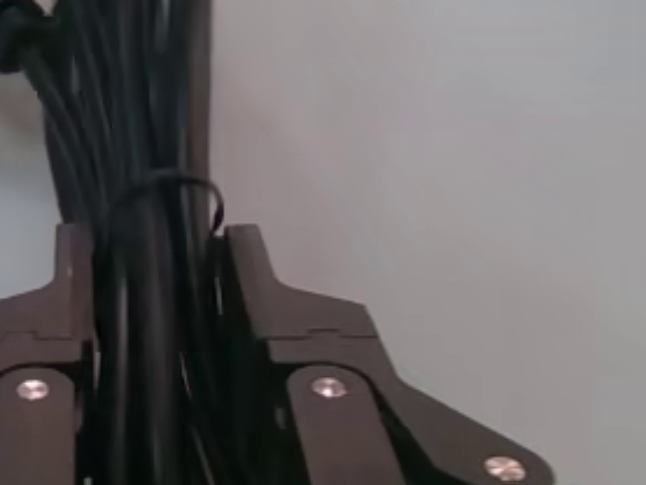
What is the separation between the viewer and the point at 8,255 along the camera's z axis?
20.6 cm

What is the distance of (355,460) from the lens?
4.25 inches

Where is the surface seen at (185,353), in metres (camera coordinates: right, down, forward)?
(-0.021, 0.016, 0.150)

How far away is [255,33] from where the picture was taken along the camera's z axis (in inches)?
9.55

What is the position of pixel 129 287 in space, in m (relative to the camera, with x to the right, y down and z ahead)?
(-0.029, 0.007, 0.150)

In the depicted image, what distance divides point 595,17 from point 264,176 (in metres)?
0.09

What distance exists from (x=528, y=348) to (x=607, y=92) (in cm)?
6.6

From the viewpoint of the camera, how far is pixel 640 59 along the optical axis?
9.47 inches

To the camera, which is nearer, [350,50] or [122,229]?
[122,229]

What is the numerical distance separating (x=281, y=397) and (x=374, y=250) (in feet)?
0.30

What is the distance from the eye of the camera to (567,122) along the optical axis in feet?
0.76

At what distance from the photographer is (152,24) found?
171 millimetres

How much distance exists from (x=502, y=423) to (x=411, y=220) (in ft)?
0.15

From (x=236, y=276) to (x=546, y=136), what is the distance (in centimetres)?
10.3

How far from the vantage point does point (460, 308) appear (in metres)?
0.20

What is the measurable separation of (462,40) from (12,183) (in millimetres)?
107

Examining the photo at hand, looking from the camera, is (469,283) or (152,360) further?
(469,283)

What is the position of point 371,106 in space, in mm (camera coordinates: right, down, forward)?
(10, -30, 232)

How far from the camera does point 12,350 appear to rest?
12.6cm

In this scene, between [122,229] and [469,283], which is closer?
[122,229]

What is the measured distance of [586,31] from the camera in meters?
0.24
